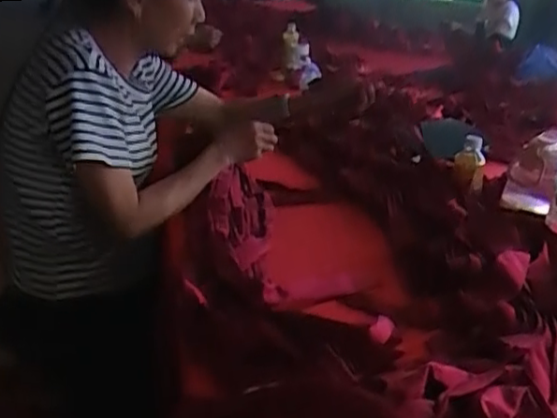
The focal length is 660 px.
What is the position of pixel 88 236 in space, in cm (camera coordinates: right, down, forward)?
(-30.6, 4.5, 106.8)

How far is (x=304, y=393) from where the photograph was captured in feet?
1.705

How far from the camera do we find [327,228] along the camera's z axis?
1.105 meters

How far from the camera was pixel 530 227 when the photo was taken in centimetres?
106.0

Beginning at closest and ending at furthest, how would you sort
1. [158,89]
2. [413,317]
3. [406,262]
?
[413,317], [406,262], [158,89]

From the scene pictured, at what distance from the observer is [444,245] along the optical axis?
0.932 m

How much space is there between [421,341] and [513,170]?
1.748 ft

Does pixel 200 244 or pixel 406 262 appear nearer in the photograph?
pixel 406 262

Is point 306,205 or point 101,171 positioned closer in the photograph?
point 101,171

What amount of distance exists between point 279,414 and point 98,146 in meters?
0.689

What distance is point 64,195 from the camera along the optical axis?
1072 mm

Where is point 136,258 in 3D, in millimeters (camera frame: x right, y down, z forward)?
(-230, 80, 1071)

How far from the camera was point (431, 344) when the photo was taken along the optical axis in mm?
755

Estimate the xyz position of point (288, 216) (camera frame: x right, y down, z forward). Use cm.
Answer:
(1.7, 1.2, 110.7)

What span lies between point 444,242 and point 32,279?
0.682 metres

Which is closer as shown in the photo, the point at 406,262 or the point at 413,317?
the point at 413,317

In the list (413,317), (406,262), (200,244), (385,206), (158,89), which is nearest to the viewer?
(413,317)

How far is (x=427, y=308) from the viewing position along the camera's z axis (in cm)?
80.4

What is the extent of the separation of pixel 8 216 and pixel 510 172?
88.1 cm

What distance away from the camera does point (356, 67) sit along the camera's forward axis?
2.608 metres

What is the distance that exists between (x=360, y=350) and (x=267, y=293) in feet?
0.491

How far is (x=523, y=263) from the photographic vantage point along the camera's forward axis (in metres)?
0.867

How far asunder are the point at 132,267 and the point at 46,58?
38.0 cm
